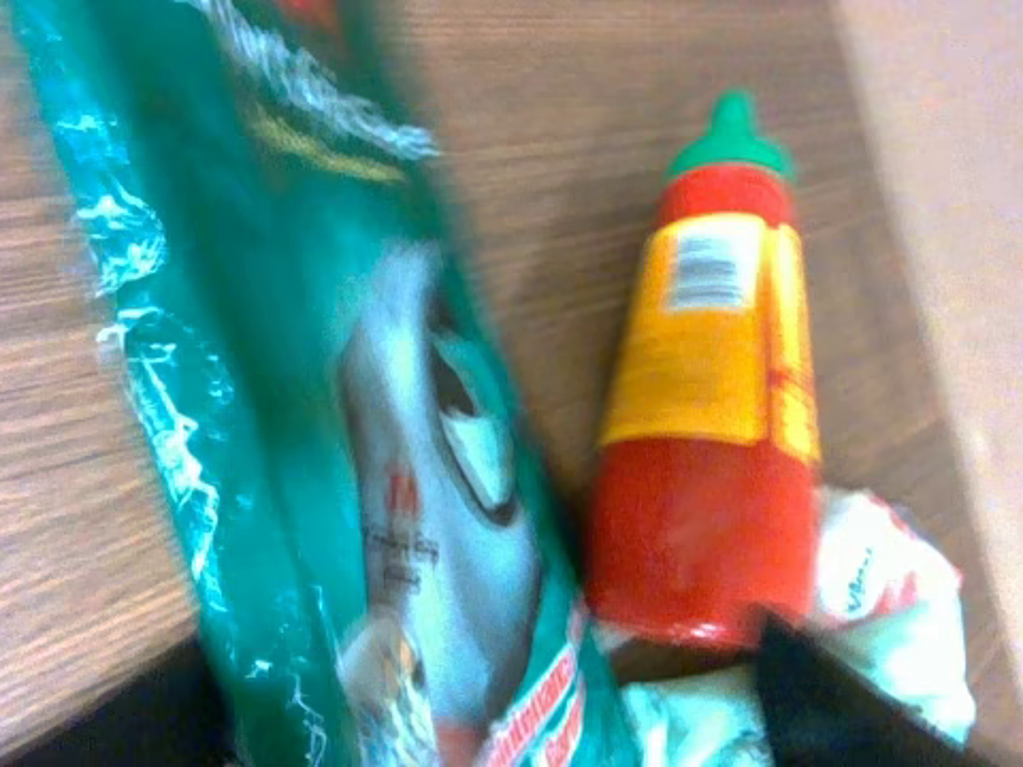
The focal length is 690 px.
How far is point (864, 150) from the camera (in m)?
0.320
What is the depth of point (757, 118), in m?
0.281
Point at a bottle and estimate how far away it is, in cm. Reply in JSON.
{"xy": [704, 493], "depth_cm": 16.8}
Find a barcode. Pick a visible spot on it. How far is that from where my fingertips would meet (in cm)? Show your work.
Where the fingertips would meet: at (499, 635), depth ≈ 9.5 cm
Barcode: at (704, 286), depth ≈ 19.2 cm
Ahead = object depth - fingertip depth = 19.2 - 9.5 = 9.7 cm
Right of the fingertips ≈ 5.7 cm
Down from the fingertips ≈ -6.1 cm
Distance = √(ahead² + right² + down²) = √(9.7² + 5.7² + (-6.1)²) = 12.8 cm
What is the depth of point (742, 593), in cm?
16.1
